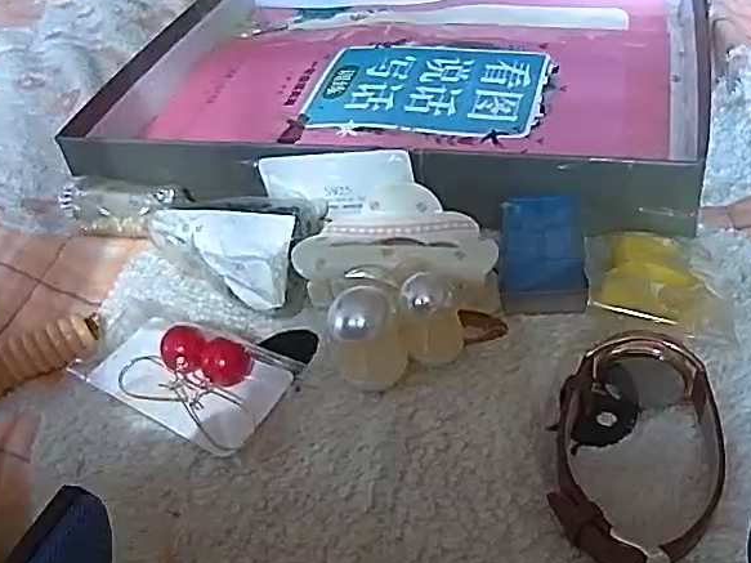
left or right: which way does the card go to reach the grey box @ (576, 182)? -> right
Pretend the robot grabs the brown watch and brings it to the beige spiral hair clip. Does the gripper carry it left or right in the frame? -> left
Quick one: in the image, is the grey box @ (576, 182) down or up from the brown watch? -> up
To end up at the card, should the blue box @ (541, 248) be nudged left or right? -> left
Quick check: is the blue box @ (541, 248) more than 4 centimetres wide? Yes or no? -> no
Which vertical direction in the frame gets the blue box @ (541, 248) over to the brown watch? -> down
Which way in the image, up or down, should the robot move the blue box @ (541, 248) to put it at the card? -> down
